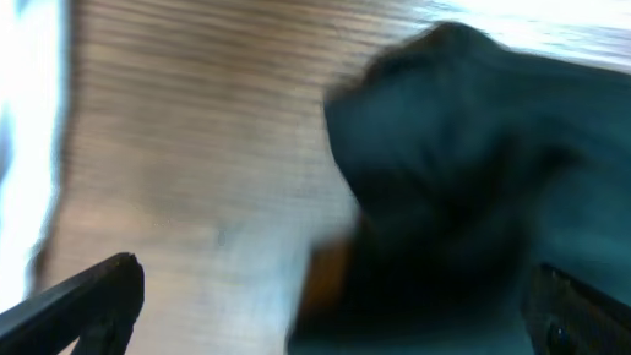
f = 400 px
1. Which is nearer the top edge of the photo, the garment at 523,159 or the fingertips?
The garment at 523,159.
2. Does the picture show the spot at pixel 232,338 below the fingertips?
Yes.
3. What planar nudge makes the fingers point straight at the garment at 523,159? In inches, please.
Right 2.4 inches; up 0.4 inches.
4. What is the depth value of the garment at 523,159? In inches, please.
~5.0 inches.
